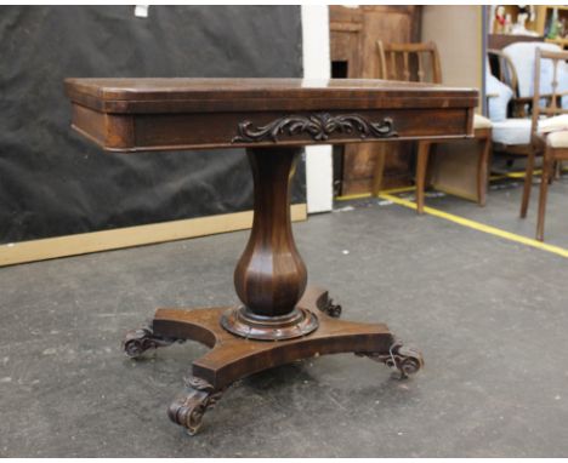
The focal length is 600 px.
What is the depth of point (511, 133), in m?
3.898
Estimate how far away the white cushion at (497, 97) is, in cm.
407.8
